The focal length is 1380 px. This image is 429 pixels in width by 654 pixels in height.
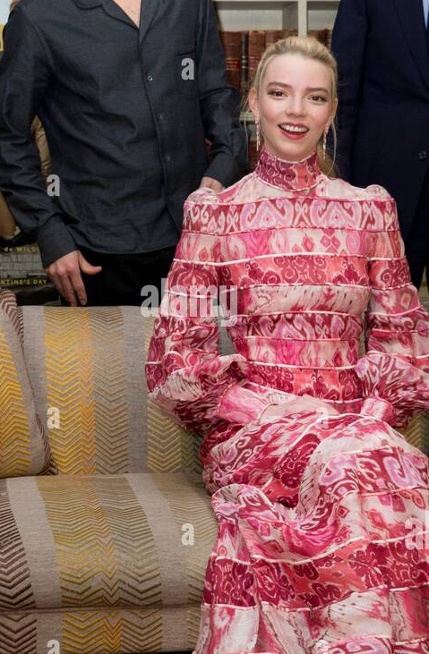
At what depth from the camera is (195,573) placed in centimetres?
220

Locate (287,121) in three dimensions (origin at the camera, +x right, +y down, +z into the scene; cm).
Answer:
(13, -36, 239)

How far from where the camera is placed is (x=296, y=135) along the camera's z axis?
2.41m

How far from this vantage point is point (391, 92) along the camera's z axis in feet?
9.45

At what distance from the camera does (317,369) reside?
7.78ft

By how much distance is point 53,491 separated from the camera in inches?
95.0

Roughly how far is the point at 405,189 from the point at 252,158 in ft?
5.61

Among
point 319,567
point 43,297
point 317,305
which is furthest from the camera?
point 43,297

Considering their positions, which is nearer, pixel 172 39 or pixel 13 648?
pixel 13 648

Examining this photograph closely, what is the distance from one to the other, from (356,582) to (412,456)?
25 cm

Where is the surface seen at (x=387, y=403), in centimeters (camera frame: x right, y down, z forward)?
(29, 13, 233)

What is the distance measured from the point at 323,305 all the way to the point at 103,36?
2.62ft

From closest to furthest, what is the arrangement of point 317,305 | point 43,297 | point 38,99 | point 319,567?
point 319,567
point 317,305
point 38,99
point 43,297

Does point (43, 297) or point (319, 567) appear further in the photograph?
point (43, 297)

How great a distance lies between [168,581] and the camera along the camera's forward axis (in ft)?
7.18

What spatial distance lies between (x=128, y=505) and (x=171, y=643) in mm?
253

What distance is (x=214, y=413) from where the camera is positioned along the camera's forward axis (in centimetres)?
236

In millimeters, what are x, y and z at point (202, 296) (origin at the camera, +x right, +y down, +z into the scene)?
(-20, -53, 2384)

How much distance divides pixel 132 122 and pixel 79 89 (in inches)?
5.1

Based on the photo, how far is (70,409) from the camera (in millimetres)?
2673

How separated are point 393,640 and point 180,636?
1.21ft

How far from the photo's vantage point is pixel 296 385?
7.73 feet

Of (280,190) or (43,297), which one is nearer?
(280,190)
